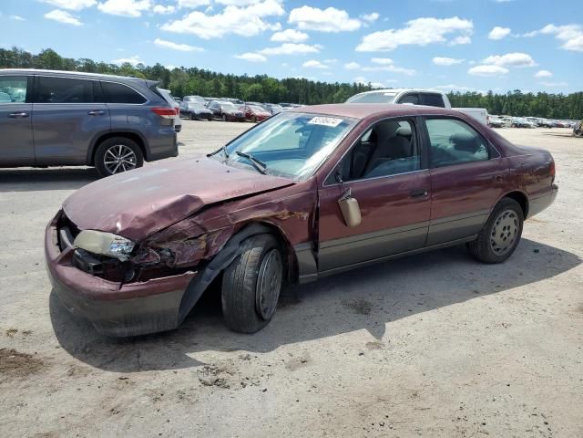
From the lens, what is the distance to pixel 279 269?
3641 mm

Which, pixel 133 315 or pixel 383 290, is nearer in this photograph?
pixel 133 315

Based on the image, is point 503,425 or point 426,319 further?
point 426,319

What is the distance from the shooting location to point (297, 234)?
363 cm

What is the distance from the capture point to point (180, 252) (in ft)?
10.2

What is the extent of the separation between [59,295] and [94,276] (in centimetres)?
37

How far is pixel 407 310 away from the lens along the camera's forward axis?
4.02 meters

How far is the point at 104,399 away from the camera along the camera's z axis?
2695 mm

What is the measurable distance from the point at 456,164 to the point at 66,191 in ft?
19.9

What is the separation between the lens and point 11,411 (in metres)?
2.55

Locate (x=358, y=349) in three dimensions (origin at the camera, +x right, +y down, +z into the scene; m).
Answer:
(0.46, 0.91, 3.38)

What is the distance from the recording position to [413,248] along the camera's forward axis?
4461 mm

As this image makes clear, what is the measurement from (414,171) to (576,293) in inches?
75.9

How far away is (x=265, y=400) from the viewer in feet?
9.10

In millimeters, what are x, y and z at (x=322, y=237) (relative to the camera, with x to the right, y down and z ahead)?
(243, 144, 3756)

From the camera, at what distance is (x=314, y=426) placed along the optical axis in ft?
8.45

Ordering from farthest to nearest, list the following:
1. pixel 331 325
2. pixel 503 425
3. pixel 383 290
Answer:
pixel 383 290
pixel 331 325
pixel 503 425

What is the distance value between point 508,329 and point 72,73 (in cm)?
778

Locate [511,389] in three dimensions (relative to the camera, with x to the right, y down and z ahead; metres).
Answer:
(1.36, 1.05, 3.00)

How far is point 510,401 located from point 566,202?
6.69m

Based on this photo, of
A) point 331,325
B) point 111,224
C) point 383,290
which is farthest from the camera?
point 383,290

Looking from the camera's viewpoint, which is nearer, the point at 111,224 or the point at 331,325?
the point at 111,224

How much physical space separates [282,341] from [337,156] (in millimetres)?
1498
